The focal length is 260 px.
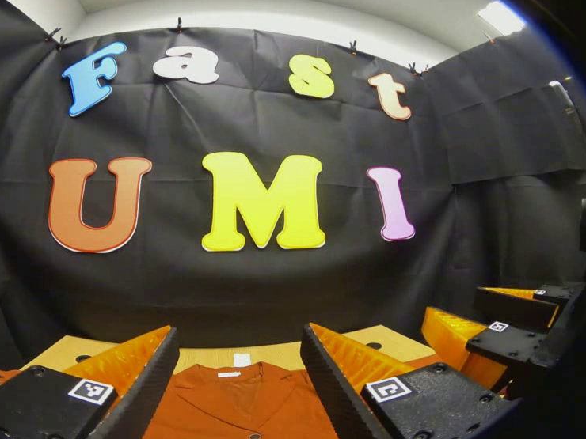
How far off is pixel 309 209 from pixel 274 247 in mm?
159

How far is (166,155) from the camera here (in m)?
0.611

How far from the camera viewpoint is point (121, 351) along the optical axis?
8.4 centimetres

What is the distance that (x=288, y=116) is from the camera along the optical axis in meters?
0.740

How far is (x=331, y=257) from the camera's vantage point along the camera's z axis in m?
0.727

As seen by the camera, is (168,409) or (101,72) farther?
(101,72)

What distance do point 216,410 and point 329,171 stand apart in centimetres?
75.2

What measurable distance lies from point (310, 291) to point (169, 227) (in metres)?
0.444

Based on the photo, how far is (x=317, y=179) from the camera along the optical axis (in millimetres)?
738

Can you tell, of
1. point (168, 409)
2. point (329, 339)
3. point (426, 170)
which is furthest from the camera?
point (426, 170)

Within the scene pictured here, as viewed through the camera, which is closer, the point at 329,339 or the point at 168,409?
the point at 329,339

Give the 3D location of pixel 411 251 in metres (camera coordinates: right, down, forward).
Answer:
(0.431, 0.126, 0.837)

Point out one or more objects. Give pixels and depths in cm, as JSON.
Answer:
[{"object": "wooden table", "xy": [372, 339], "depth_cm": 71.2}]

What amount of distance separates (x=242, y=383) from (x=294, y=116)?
84.3cm

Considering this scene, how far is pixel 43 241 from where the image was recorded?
450 millimetres

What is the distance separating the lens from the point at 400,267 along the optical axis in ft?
2.689

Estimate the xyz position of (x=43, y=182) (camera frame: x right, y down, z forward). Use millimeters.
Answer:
(-716, -136, 464)

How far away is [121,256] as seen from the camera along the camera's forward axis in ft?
1.786
